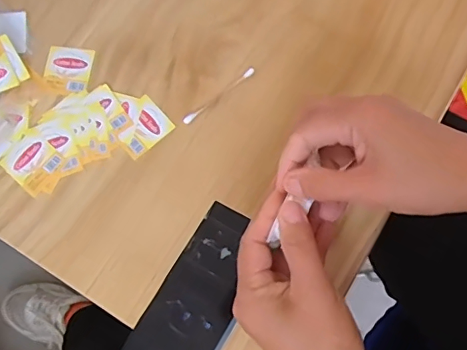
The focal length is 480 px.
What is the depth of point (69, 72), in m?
0.407
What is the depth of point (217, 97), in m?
0.392
